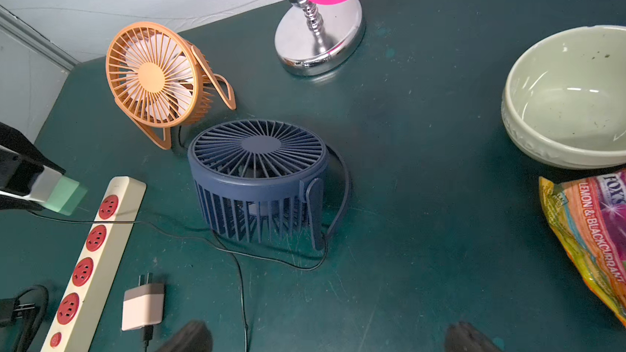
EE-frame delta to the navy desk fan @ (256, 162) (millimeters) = 61 left; 14 up; 146 forward
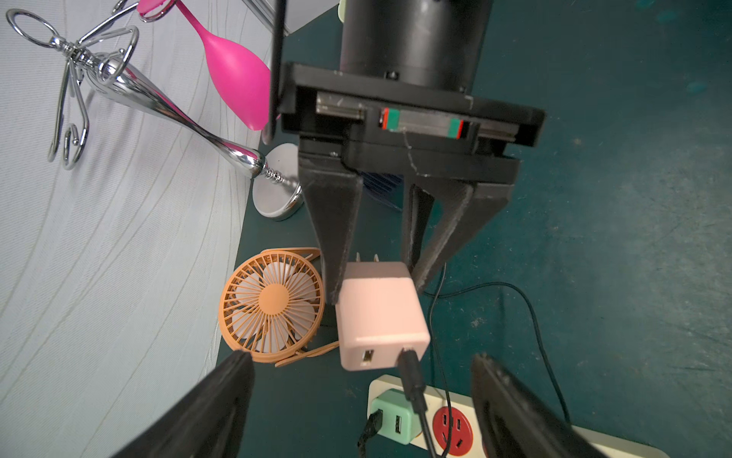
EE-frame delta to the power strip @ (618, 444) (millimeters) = 200 right; 146 down; 42 forward
